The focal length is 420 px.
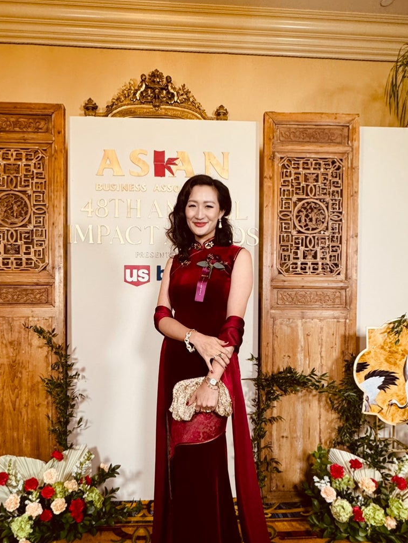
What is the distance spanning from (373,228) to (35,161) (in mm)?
2668

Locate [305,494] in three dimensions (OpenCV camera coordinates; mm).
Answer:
(781, 1728, 3093)

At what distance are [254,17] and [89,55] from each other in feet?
5.32

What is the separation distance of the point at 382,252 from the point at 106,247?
2190mm

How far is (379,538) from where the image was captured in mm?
2569

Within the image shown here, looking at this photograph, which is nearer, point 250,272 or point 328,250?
point 250,272

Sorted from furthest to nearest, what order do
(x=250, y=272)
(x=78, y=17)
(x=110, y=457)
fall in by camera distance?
1. (x=78, y=17)
2. (x=110, y=457)
3. (x=250, y=272)

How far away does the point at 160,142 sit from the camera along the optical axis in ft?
11.0

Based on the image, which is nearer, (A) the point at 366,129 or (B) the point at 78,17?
(A) the point at 366,129

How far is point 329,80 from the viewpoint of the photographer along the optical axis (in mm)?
4572

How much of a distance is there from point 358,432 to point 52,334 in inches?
95.5

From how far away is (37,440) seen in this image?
293 centimetres

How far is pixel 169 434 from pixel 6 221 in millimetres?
2133

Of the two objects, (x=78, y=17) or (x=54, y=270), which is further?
(x=78, y=17)

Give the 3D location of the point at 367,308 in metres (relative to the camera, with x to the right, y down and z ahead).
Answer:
(1.30, 0.32, 3.40)

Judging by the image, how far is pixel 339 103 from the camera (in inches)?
180

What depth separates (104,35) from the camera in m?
4.26

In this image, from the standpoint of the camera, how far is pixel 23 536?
7.70ft

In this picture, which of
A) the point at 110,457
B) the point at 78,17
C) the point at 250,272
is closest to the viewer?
the point at 250,272

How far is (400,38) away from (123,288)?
3772 millimetres

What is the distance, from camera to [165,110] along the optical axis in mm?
3900

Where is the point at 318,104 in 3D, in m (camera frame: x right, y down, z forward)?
(1.15, -1.66, 4.54)

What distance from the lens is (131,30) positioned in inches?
168
